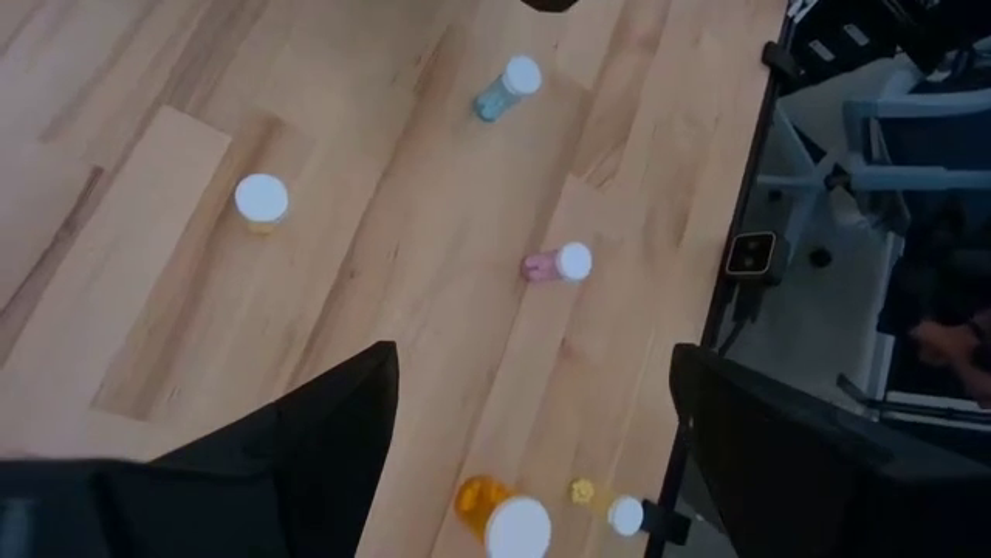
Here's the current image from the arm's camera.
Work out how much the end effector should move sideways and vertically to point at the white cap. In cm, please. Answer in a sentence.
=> The horizontal and vertical correction to target the white cap is 13.6 cm to the left and 0.7 cm up.
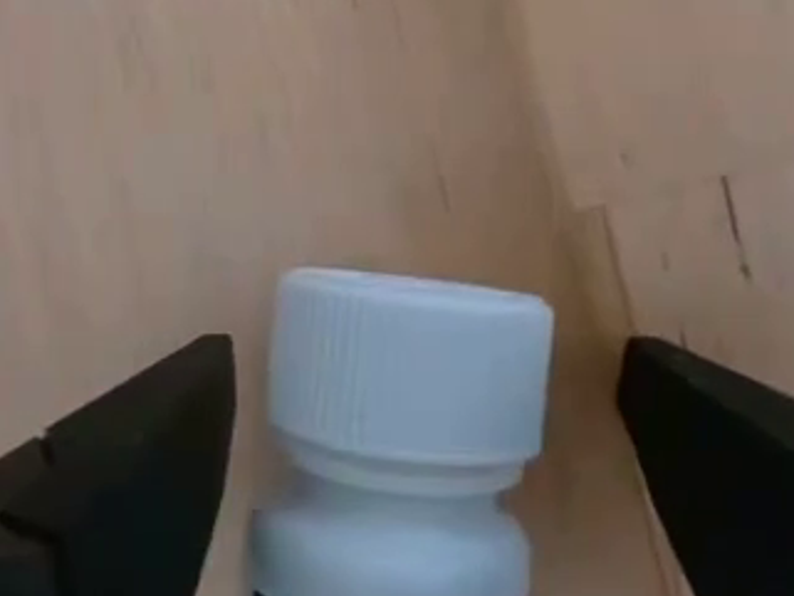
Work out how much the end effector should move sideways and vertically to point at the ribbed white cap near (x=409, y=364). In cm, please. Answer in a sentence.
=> The horizontal and vertical correction to target the ribbed white cap near (x=409, y=364) is 0.6 cm to the left and 1.3 cm up.
